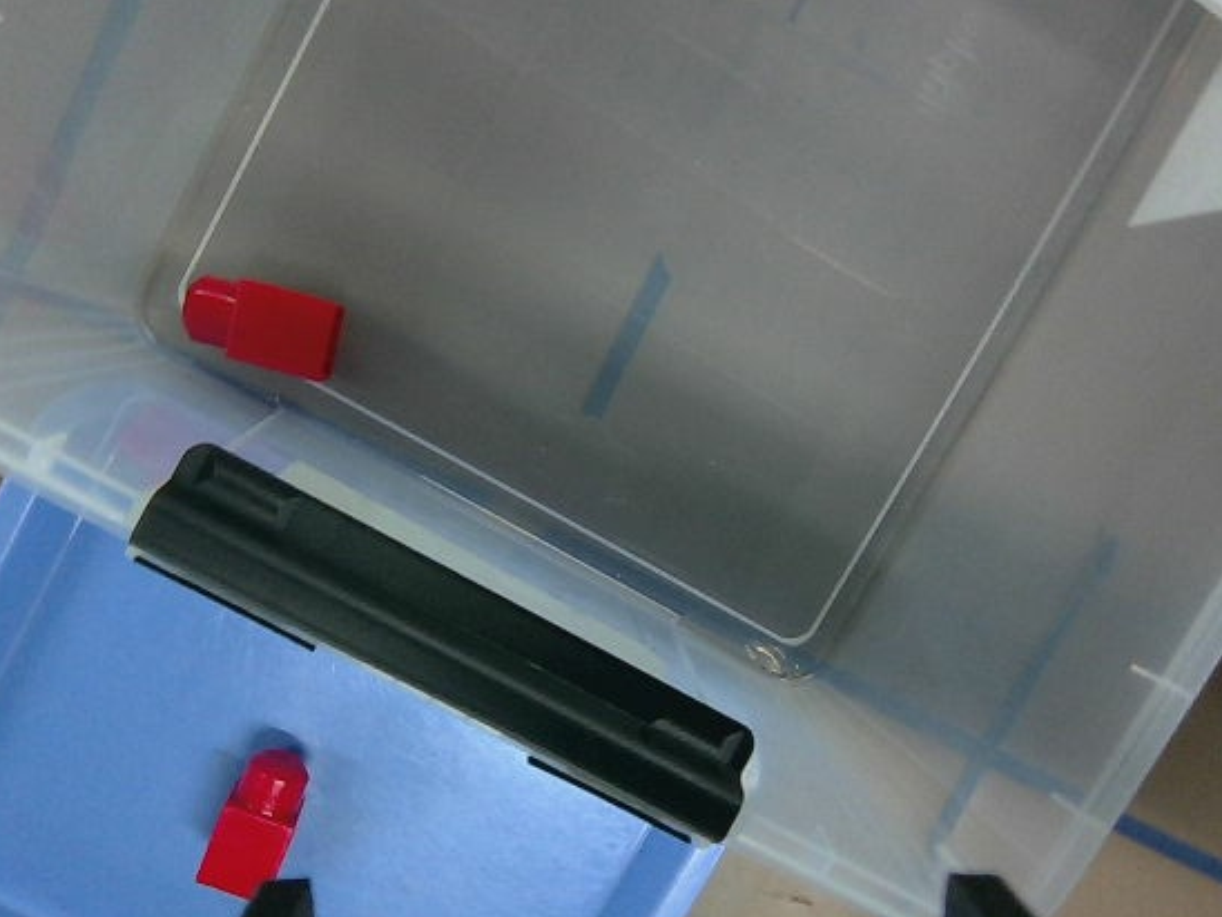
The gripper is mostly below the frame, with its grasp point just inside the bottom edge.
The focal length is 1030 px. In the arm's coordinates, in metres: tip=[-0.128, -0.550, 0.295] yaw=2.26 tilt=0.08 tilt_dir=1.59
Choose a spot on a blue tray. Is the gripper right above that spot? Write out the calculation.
Blue tray: pixel (81, 715)
Where the gripper would land: (571, 654)
Error right in the image ≈ -0.199 m
Error up in the image ≈ -0.068 m
Image right, in the arm's axes = (cos(yaw), sin(yaw)) = (cos(2.26), sin(2.26)) = (-0.636, 0.772)
Image up, in the arm's axes = (-sin(yaw), cos(yaw)) = (-0.772, -0.636)
Move = error right · image right + error up · image up = -0.199 · (-0.636, 0.772) + (-0.068) · (-0.772, -0.636) = (0.179, -0.110) m
New position = tip + move = (-0.128, -0.550) + (0.179, -0.110) = (0.051, -0.660) m
Distance to move = √(0.179² + (-0.110)²) = 0.210 m
Lined up (within 0.02 m)? 0.210 ≥ 0.02, so no
